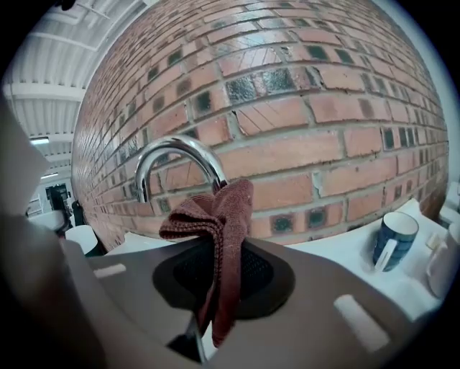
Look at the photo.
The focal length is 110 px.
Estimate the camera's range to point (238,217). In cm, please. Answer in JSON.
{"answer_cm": 9.6}
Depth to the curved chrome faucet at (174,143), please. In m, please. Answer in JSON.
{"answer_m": 0.109}
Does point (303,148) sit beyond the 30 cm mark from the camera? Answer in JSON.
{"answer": false}
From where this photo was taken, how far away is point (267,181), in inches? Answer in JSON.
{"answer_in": 6.9}
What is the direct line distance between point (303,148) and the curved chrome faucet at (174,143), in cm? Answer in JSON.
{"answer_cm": 18.4}
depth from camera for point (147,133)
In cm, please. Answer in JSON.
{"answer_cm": 22.1}
